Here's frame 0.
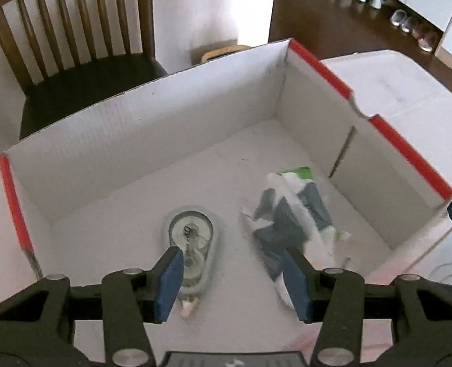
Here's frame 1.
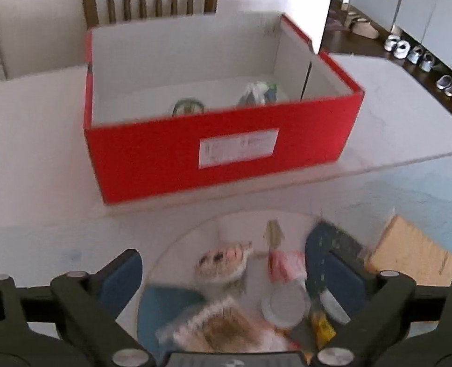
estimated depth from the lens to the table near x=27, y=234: 32 cm
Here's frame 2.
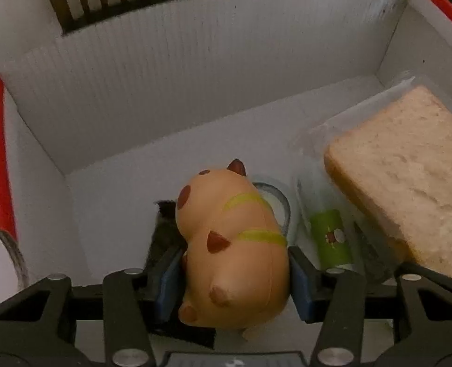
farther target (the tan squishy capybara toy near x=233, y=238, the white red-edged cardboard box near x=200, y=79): the white red-edged cardboard box
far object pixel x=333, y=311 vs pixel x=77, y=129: pixel x=77, y=129
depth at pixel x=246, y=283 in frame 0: 29 cm
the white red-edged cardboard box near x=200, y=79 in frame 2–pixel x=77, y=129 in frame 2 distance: 8 cm
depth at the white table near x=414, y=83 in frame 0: 45 cm
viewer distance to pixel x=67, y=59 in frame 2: 15 cm
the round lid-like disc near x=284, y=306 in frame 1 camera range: 27 cm
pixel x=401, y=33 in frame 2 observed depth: 23 cm
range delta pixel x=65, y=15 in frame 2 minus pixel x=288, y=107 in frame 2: 51 cm
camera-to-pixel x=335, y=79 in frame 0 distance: 28 cm
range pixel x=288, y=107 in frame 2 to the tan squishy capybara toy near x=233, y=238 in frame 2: 16 cm
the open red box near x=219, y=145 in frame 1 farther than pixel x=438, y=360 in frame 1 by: 28 cm
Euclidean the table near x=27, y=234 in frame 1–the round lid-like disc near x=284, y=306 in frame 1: 26 cm
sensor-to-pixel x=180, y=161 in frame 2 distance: 24 cm
